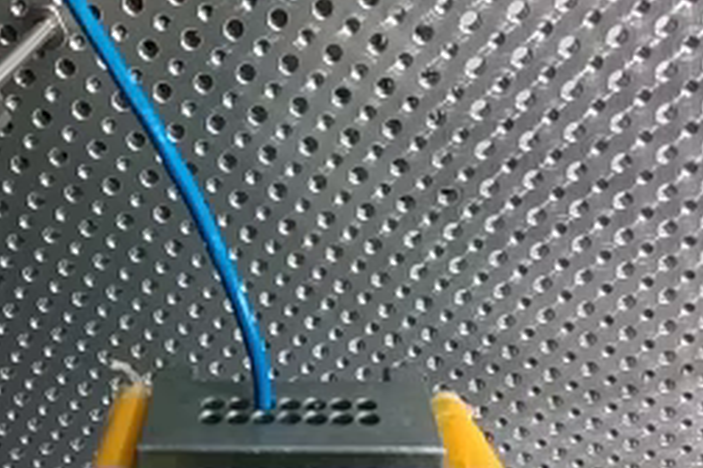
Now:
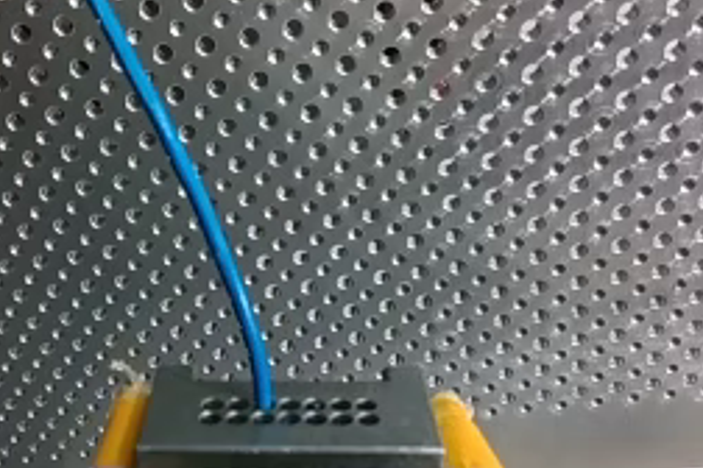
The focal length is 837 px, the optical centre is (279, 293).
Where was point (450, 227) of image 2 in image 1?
[425, 325]
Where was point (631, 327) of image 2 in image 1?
[606, 415]
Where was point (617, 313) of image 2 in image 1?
[591, 402]
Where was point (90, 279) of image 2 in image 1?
[87, 382]
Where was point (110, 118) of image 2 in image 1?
[102, 236]
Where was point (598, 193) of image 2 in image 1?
[562, 291]
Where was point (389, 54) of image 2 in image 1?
[357, 172]
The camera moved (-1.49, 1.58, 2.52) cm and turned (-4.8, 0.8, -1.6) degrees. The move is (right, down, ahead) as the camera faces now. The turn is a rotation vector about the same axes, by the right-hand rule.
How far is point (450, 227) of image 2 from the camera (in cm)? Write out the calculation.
Same point in image 1: (425, 325)
Lens distortion: small
With the camera's turn undone = (425, 325) rotated by (4.8, -0.8, 1.6) degrees = (413, 259)
Disparity in x = 413 - 450 = -37 px
Pixels from centre = 413 - 279 = 134 px
Depth = (focal length * move right - pixels from centre * move ahead) / disparity = (837 * (-1.49) - 134 * 2.52) / (-37) = (-1247.13 - 337.68) / (-37) = -1584.81 / (-37) = 42.8 cm
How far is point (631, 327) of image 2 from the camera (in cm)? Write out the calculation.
Same point in image 1: (606, 415)
Lens distortion: small
With the camera's turn undone = (606, 415) rotated by (4.8, -0.8, 1.6) degrees = (587, 352)
Disparity in x = 587 - 631 = -44 px
Pixels from centre = 587 - 279 = 308 px
Depth = (focal length * move right - pixels from centre * move ahead) / disparity = (837 * (-1.49) - 308 * 2.52) / (-44) = (-1247.13 - 776.16) / (-44) = -2023.29 / (-44) = 46.0 cm
